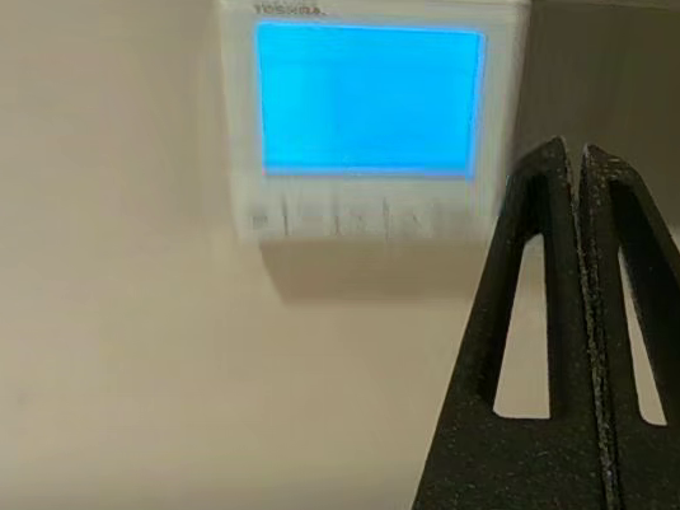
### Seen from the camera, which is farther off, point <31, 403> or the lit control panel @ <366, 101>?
Point <31, 403>.

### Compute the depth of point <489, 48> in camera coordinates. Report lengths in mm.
235 millimeters.

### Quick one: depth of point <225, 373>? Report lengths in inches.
13.5 inches.

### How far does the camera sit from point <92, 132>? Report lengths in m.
0.277 meters.

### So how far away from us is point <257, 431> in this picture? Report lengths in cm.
36.3 centimeters.

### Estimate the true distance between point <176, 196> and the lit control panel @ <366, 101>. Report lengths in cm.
8.0 centimeters.

